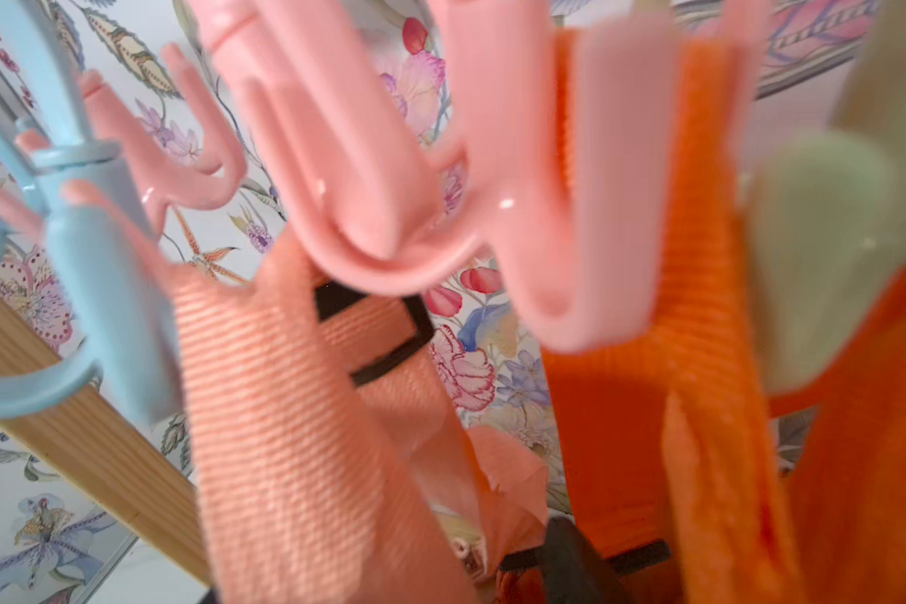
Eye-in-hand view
Q1. need to line the fingers up with the orange woven strap near (286, 511), which way, left or right?
Options: right | left
A1. left

